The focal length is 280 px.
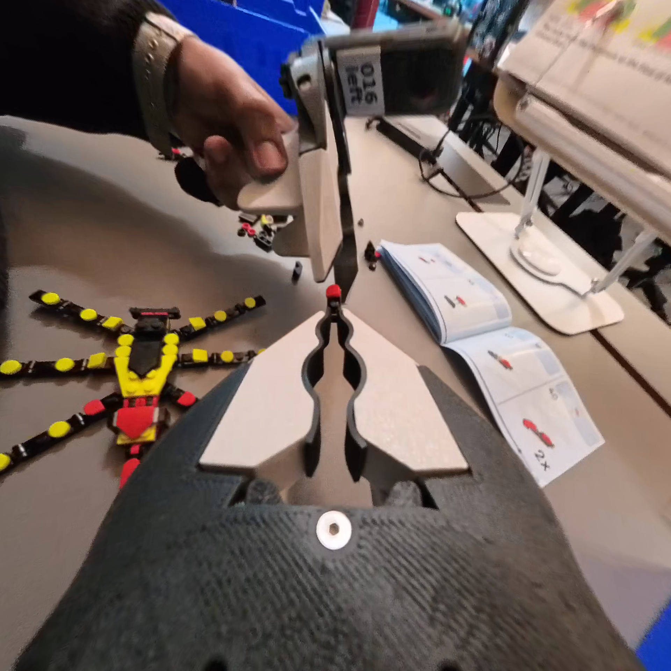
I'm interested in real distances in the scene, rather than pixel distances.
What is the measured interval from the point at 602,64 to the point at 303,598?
438 millimetres

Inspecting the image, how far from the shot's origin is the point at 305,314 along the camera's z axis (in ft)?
0.798

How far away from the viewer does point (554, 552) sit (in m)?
0.051

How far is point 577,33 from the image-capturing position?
0.895 ft

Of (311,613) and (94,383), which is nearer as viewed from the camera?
(311,613)

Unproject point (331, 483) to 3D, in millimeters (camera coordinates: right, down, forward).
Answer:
(-2, 91, 173)

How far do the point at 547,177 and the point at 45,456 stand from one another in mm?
2528

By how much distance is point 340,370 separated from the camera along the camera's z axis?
0.220 metres

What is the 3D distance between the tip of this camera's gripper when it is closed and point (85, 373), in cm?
15.8

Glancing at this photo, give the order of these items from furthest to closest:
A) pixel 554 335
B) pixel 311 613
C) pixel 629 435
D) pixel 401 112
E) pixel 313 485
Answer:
pixel 554 335 > pixel 629 435 > pixel 401 112 > pixel 313 485 > pixel 311 613

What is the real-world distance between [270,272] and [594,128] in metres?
0.331

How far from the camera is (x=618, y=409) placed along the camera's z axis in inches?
10.92

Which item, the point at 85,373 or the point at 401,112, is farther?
the point at 401,112

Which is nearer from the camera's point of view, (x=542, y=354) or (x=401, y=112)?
(x=401, y=112)

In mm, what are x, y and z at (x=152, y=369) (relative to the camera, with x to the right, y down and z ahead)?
(-106, 20, 162)

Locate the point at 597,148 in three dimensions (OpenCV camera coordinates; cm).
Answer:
(23.0, -16.4, 24.7)

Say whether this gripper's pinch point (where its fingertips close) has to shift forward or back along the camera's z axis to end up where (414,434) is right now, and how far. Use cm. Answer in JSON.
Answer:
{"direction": "back", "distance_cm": 8.1}

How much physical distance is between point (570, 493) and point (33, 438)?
0.343 metres

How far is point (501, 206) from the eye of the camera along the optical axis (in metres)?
0.497

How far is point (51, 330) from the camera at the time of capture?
18.0cm

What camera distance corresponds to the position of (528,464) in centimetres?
21.5

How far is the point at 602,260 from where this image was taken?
66.80 inches

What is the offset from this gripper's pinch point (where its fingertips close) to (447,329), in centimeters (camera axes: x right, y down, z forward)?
(10.4, 0.9, 10.9)

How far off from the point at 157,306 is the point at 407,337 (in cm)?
20.6

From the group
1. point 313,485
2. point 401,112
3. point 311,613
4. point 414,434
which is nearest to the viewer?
point 311,613

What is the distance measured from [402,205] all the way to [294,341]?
0.367 meters

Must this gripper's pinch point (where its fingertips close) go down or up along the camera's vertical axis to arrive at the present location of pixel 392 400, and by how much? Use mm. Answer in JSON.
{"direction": "down", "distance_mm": 33}
